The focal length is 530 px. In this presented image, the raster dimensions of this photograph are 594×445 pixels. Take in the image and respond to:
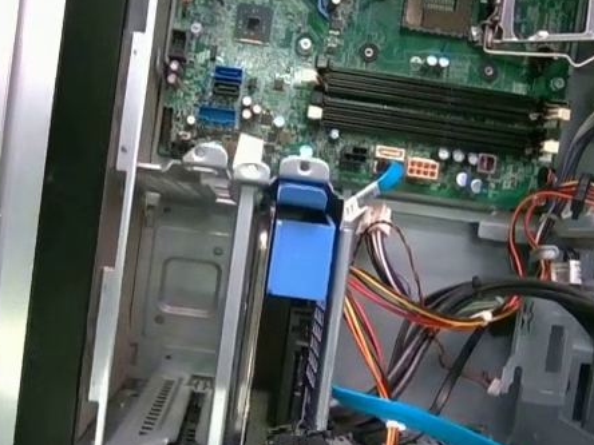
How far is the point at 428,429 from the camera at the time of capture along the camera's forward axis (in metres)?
0.214

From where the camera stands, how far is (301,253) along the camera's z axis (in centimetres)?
18.6

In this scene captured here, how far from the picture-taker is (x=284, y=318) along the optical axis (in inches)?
7.46

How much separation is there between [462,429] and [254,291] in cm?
9.5

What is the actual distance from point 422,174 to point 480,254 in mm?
72

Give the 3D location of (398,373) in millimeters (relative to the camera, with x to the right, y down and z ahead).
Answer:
(53, 80, 278)

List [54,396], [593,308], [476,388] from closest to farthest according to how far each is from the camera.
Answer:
[54,396] < [593,308] < [476,388]

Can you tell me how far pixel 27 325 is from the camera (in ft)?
0.526

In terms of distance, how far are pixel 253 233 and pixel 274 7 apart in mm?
193

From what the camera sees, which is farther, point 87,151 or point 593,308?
point 593,308

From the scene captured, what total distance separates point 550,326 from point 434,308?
0.066 m

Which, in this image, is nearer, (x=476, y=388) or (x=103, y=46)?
(x=103, y=46)

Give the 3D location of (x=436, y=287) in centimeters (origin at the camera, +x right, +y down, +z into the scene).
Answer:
(9.0, 4.3, 34.9)

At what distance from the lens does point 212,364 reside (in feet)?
1.096

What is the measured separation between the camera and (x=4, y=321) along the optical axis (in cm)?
32.4

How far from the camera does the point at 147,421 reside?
0.237 metres

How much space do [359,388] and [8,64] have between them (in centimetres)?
30.6

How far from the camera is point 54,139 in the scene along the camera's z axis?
162 millimetres

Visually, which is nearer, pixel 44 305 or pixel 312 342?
pixel 44 305

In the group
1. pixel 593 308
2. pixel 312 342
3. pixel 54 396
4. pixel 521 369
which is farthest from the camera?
pixel 521 369

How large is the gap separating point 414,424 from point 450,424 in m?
0.019

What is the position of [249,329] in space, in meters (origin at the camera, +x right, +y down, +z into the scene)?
(-0.017, 0.039, 0.190)

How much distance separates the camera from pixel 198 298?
0.336 metres
